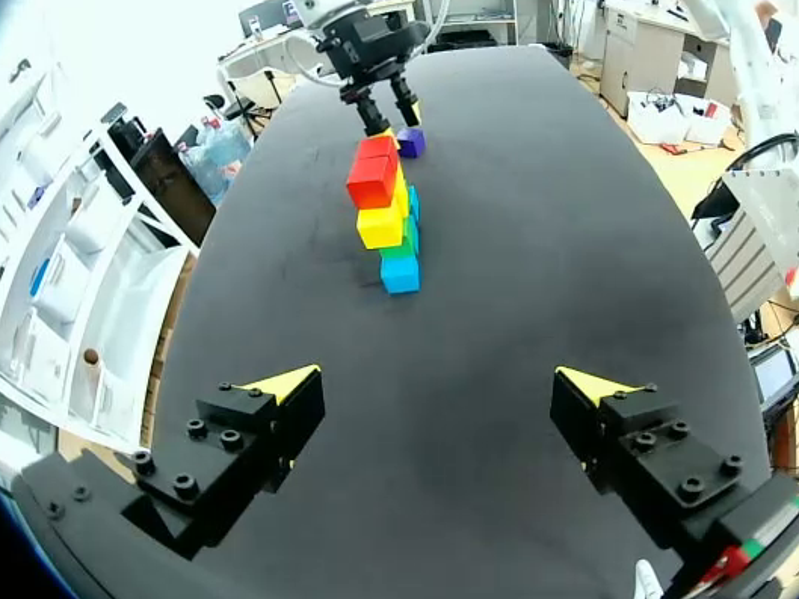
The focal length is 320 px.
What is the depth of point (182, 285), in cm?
137.4
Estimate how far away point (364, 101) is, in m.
0.36
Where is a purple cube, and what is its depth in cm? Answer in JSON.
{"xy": [410, 136], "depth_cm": 42.0}
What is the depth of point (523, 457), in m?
0.21
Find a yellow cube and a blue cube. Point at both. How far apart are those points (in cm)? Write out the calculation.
Yellow cube: at (379, 225), depth ≈ 24.9 cm
Blue cube: at (399, 272), depth ≈ 28.9 cm
Gap across the image ≈ 4.1 cm
Depth gap = 28.9 - 24.9 = 4.0 cm
Distance = √(gap across the image² + depth gap²) = √(4.1² + 4.0²) = 5.7 cm
